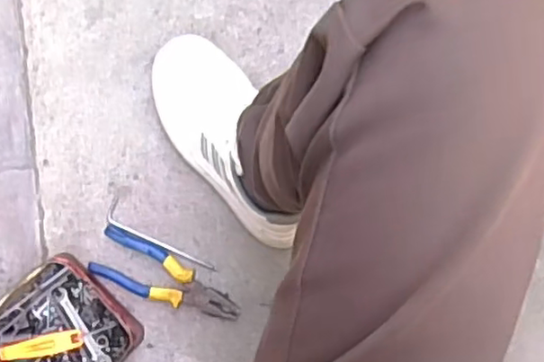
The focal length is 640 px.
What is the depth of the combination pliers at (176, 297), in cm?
81.9
